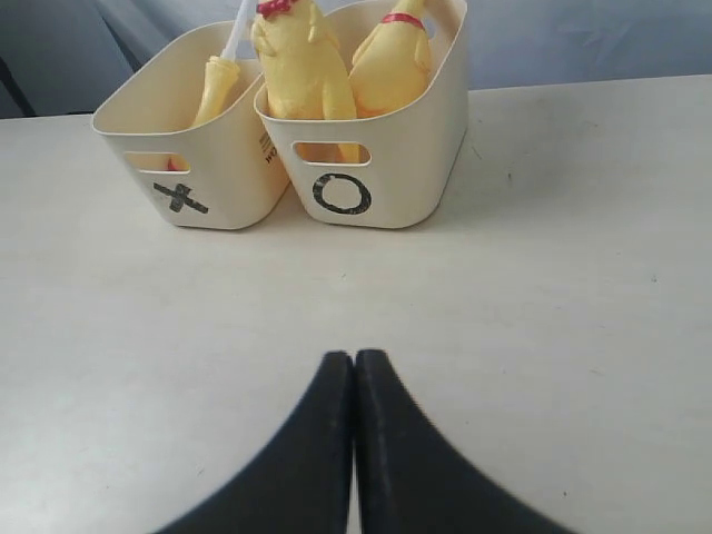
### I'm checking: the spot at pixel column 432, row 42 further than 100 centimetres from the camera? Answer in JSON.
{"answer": false}

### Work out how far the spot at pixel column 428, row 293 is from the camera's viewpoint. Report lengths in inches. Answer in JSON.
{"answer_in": 19.4}

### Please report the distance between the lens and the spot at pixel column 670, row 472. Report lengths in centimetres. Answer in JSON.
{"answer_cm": 34.6}

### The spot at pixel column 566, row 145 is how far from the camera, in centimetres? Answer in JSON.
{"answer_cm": 59.2}

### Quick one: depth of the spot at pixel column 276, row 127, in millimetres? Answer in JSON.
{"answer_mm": 500}

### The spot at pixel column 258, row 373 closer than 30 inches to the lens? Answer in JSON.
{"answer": true}

